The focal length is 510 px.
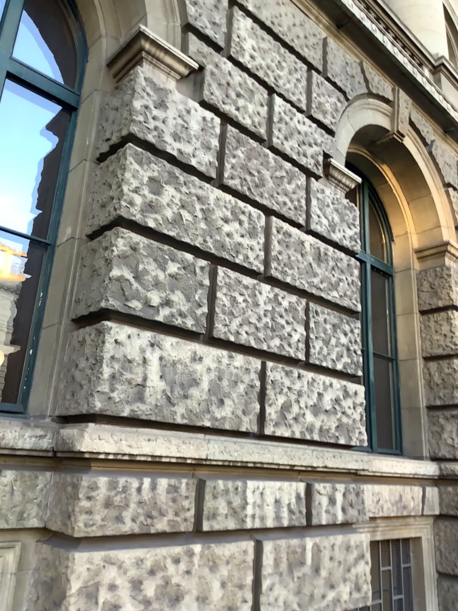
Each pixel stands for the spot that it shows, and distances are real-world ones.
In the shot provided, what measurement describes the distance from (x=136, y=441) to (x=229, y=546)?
812 mm

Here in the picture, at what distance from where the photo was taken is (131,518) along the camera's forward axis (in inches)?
91.3

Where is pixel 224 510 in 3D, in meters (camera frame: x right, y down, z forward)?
(-0.02, 1.14, 2.72)

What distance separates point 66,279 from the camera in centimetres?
279

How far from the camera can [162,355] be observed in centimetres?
262

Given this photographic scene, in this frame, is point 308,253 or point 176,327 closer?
point 176,327

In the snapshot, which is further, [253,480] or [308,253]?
[308,253]

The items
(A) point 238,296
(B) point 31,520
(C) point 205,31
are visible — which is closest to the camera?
(B) point 31,520

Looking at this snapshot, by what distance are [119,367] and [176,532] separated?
86cm

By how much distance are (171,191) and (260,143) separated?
1.01m

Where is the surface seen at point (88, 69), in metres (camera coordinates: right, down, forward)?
(-0.91, -1.49, 3.29)

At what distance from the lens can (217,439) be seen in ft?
9.07

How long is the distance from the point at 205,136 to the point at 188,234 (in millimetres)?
721

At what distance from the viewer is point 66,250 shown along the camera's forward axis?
9.45ft

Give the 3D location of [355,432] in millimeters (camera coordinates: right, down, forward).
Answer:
(926, 966, 3674)

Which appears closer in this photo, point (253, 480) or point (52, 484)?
point (52, 484)

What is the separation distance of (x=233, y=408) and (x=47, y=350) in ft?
3.52

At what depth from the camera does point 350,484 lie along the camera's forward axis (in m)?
3.58

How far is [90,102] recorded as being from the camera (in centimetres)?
319

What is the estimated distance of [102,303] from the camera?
2545mm

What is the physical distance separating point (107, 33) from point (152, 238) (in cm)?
161

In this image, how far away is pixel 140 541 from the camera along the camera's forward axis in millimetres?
2355

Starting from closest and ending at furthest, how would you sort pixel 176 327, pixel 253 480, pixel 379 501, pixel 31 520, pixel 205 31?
1. pixel 31 520
2. pixel 176 327
3. pixel 253 480
4. pixel 205 31
5. pixel 379 501
